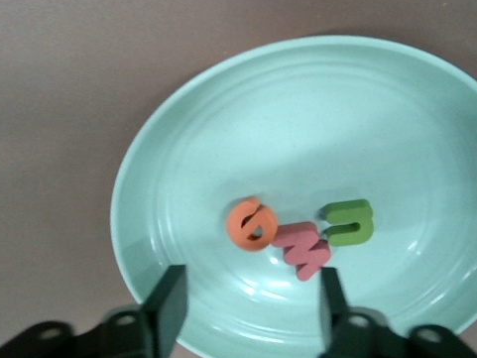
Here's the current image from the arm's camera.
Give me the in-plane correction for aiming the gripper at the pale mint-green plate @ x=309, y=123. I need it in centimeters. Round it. Right: 2 cm, up: 7 cm
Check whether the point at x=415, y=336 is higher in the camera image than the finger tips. No
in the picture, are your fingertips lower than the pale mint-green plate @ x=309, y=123 Yes
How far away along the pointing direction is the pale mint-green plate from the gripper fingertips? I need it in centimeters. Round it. About 2 cm
